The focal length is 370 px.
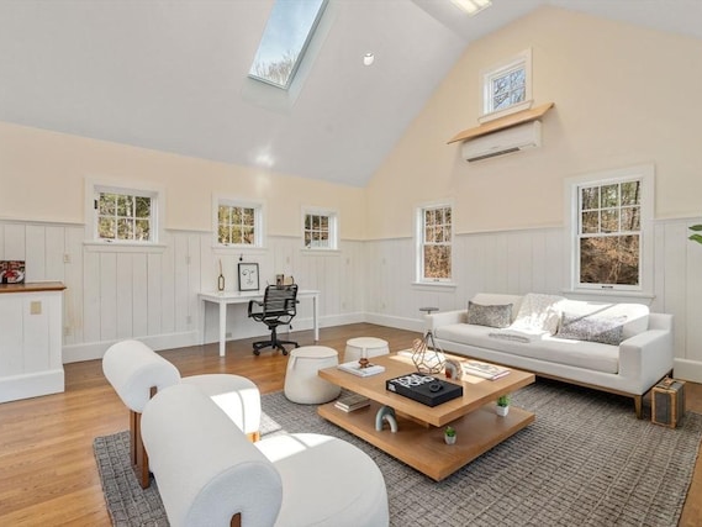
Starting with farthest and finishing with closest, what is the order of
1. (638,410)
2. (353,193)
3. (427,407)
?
(353,193), (638,410), (427,407)

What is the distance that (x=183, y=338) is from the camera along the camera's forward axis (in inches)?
204

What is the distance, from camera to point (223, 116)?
4.93 metres

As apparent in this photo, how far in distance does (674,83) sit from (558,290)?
236 centimetres

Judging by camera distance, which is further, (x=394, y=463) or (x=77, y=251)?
(x=77, y=251)

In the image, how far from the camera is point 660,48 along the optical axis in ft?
11.9

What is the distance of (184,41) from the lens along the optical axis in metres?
4.03

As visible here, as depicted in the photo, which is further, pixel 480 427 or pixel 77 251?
pixel 77 251

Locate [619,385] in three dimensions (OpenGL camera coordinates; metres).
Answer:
(2.14, -0.97, -2.91)

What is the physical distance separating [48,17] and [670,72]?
5906 mm

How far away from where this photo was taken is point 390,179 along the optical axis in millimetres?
6718

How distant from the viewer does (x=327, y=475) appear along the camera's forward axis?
1413 mm

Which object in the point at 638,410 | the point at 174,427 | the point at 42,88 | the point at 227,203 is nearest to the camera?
the point at 174,427

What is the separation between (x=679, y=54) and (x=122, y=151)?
6.16m

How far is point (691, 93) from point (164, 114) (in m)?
5.64

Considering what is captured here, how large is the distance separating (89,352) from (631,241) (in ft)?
20.7

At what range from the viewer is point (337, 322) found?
683 cm

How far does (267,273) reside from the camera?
236 inches

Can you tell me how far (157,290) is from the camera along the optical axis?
4977mm

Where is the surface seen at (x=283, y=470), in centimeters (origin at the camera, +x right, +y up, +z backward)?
(-26, -80, -145)

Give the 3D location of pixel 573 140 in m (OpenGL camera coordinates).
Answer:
(2.59, 1.44, -4.27)

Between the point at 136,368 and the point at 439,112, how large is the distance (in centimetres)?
544

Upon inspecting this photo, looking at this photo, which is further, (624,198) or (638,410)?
(624,198)
